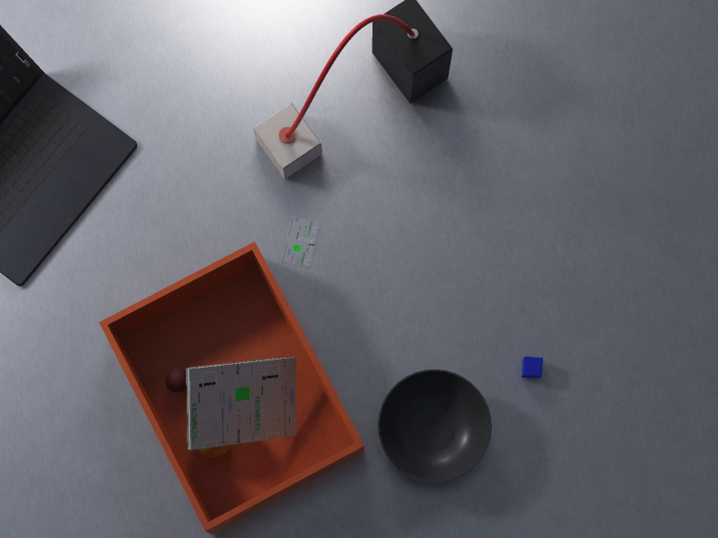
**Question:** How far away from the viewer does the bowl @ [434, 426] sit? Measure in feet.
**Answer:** 9.0

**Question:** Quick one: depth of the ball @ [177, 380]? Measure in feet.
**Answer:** 8.9

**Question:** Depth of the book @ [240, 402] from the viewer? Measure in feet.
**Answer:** 8.7

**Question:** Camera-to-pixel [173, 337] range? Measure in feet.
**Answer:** 9.1

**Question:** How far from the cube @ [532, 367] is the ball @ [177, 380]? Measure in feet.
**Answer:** 2.0

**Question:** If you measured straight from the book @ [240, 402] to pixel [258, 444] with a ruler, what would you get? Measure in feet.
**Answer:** 0.4

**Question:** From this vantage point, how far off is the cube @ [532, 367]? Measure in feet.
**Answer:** 8.9

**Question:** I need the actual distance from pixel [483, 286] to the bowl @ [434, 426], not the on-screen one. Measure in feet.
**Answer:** 0.9

